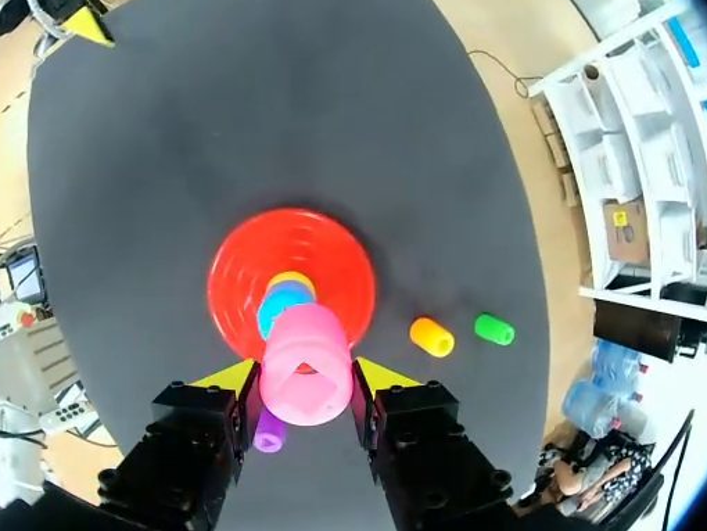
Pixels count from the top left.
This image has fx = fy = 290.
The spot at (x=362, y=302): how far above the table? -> approximately 0.8 in
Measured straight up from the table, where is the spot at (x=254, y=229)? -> approximately 0.8 in
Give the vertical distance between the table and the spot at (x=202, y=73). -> approximately 0.0 in
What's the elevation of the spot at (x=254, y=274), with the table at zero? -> approximately 0.9 in
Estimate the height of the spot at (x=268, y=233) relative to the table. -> approximately 0.8 in
